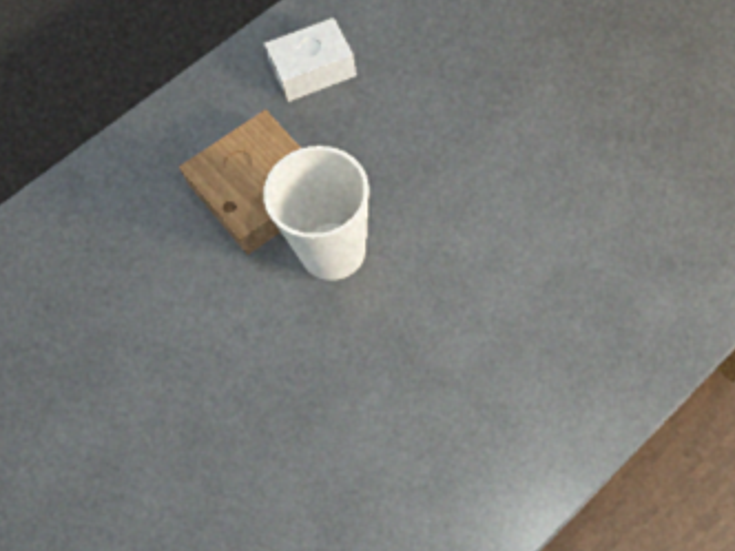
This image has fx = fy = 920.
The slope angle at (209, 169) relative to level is 0°.
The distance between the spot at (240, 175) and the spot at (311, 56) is 5.5 inches.
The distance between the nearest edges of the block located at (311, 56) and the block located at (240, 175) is 1.3 inches.
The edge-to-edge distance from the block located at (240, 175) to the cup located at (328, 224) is 0.5 inches.
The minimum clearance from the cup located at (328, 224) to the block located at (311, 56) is 5.3 inches.
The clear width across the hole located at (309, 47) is 0.9 inches.
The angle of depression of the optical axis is 65°.
